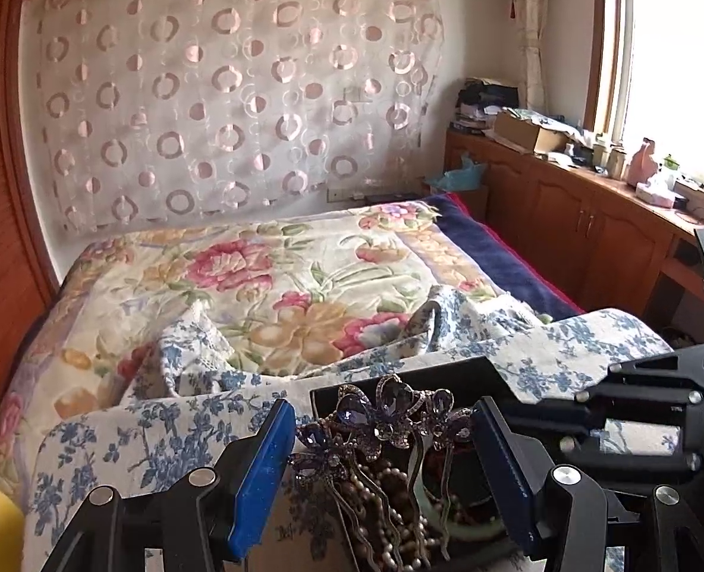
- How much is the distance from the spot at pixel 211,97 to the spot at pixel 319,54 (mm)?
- about 594 mm
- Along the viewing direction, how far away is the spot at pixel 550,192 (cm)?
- about 142.8 cm
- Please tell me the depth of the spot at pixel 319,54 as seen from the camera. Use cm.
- about 164.8 cm
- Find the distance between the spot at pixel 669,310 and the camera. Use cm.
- about 113.5 cm
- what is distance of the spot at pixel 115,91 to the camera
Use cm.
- about 138.8 cm
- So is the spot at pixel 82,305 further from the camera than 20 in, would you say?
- yes
